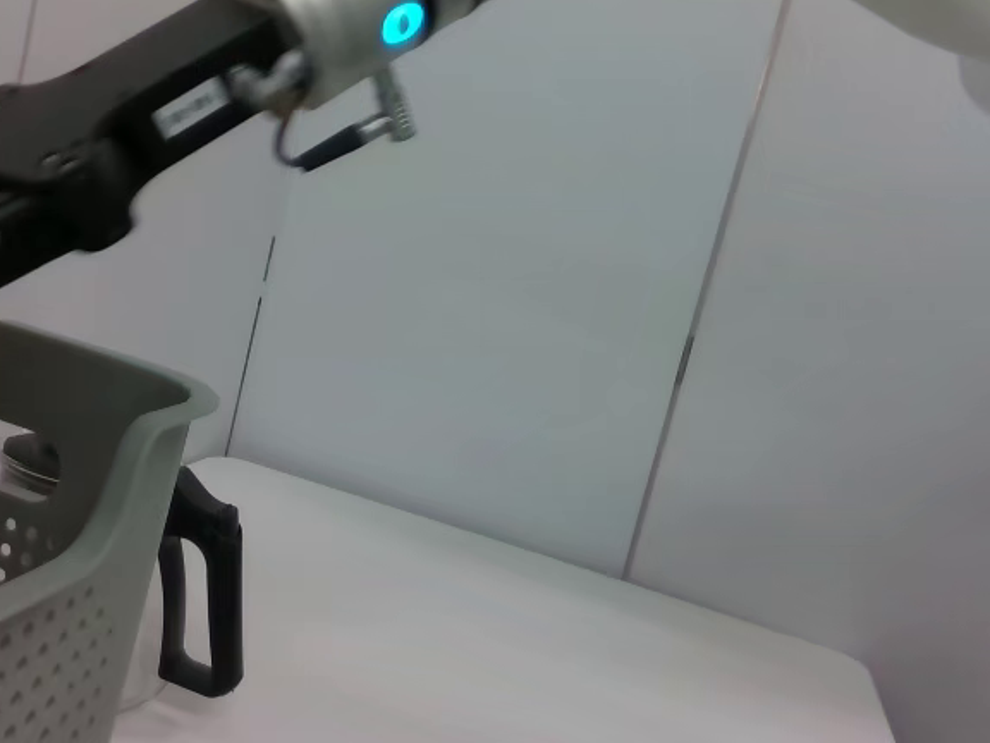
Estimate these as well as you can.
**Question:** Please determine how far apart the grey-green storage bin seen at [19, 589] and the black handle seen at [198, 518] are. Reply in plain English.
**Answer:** Somewhere around 23 cm.

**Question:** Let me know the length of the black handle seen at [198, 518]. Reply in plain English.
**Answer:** Looks like 10 cm.

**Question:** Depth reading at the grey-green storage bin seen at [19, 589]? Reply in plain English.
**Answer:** Roughly 27 cm.

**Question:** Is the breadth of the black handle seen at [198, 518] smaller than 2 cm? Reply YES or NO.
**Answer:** NO

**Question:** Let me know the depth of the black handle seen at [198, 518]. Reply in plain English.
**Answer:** It's roughly 50 cm from the lens.

